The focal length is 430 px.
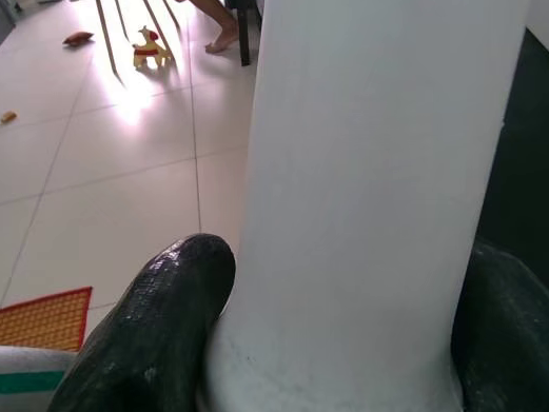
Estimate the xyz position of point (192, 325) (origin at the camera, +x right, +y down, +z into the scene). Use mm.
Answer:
(-13, 19, 68)

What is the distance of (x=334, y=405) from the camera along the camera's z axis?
64 millimetres

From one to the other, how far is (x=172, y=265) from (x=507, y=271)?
56mm

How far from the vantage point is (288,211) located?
0.204 feet

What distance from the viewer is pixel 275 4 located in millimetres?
61

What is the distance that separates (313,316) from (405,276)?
1.4 centimetres

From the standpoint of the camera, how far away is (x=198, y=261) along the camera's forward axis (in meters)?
0.08

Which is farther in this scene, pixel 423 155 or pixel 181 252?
pixel 181 252

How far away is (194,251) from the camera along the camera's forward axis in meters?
0.08

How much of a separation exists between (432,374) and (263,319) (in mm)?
29

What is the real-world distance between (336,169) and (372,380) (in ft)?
0.11

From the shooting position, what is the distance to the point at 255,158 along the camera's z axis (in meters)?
0.07

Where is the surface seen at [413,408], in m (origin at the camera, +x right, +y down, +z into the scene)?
(0.022, 0.032, 0.066)

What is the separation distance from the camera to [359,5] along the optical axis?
54mm

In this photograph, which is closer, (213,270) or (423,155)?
(423,155)

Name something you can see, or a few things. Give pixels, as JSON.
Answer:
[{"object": "yellow toy", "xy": [151, 50]}]

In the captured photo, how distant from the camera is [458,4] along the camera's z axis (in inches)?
2.11
